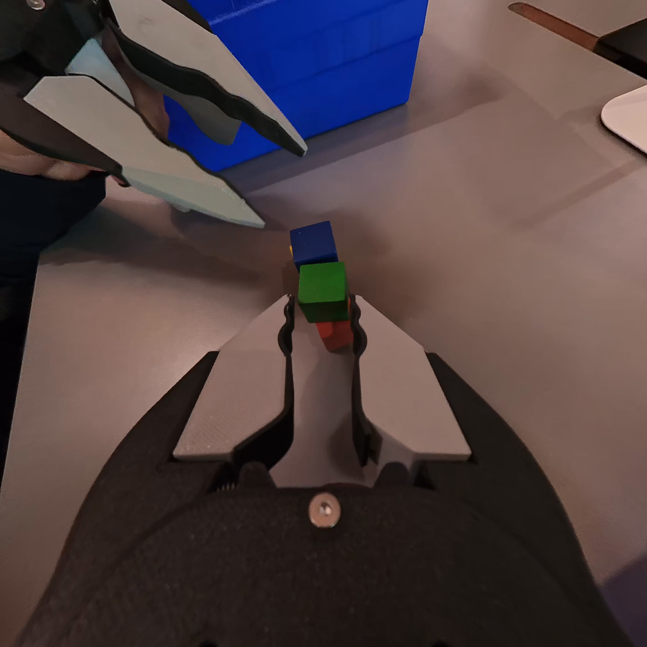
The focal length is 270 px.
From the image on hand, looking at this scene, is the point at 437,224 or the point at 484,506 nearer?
the point at 484,506

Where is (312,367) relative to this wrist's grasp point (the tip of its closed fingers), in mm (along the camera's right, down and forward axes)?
(-7, 44, 27)

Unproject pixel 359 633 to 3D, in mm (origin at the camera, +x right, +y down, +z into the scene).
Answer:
(5, 42, 37)

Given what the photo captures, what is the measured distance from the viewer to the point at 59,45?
11.8cm

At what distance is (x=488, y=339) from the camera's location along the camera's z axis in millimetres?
168

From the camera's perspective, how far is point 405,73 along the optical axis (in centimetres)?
25.0

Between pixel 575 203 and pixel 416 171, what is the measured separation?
0.387 ft

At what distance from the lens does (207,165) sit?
26.8 cm

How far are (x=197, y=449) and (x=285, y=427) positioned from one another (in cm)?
2.1

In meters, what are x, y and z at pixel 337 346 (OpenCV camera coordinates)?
(0.009, 0.015, 0.177)

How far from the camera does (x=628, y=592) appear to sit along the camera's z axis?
0.377ft

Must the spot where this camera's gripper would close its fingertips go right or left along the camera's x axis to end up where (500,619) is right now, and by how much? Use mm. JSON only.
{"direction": "right", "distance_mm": 25}

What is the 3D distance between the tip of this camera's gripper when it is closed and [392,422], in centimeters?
9.3

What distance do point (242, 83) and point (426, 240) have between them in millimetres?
149

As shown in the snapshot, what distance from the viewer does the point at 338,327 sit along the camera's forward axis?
0.160 m

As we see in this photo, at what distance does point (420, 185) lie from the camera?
0.753 feet

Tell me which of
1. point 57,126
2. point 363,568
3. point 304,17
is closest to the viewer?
point 363,568

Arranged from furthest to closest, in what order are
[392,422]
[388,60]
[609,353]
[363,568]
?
1. [388,60]
2. [609,353]
3. [392,422]
4. [363,568]

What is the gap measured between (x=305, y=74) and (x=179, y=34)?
0.135 metres

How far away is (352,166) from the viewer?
0.830 ft

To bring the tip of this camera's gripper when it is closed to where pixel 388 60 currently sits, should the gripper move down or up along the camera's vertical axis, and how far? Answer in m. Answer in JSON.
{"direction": "up", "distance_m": 0.215}

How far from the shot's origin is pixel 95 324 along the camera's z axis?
22.7 cm

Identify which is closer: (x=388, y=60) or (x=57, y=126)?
(x=57, y=126)

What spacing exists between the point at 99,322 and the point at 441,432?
27.0 cm

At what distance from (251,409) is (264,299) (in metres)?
0.144

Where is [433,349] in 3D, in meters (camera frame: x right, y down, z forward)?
(0.069, 0.017, 0.171)

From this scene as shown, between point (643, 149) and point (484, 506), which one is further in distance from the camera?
point (643, 149)
